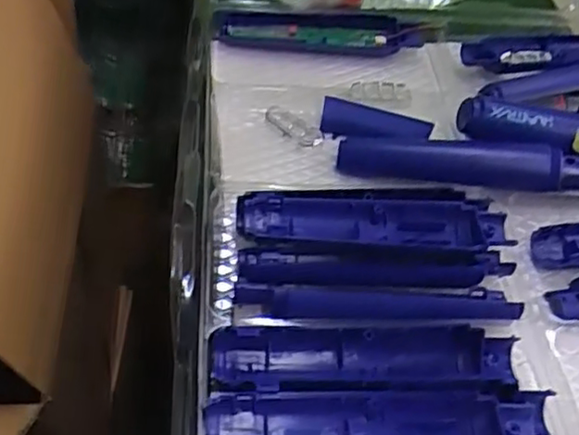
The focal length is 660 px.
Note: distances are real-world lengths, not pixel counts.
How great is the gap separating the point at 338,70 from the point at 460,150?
14.0cm

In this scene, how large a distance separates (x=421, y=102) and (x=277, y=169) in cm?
14.0

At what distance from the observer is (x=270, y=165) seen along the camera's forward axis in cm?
46.2

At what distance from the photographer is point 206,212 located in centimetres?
41.8

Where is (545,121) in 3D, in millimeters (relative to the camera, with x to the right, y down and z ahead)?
(173, -65, 452)

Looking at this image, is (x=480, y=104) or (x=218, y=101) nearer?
(x=480, y=104)

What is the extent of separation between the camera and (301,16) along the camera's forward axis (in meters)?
0.56

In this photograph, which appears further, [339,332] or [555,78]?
[555,78]

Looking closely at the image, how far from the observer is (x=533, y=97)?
506 mm

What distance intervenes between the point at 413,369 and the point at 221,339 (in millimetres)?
109

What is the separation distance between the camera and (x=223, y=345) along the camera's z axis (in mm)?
363

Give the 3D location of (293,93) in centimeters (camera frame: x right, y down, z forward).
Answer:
(0.3, -9.5, 50.4)

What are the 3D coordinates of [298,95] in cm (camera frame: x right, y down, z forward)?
(0.7, -9.3, 50.3)

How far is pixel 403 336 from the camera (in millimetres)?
373

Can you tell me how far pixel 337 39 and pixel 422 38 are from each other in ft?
0.23

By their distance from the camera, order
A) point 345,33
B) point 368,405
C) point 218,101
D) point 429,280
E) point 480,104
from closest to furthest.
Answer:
1. point 368,405
2. point 429,280
3. point 480,104
4. point 218,101
5. point 345,33

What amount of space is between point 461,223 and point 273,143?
145 millimetres

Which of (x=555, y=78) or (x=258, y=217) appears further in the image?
(x=555, y=78)

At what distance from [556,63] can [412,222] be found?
226 mm

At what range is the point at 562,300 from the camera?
1.348 feet

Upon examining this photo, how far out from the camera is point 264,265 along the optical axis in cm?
38.9

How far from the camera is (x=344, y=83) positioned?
0.53 m

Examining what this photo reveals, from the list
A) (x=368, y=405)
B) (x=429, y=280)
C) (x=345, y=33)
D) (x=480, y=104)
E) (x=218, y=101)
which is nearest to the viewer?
(x=368, y=405)
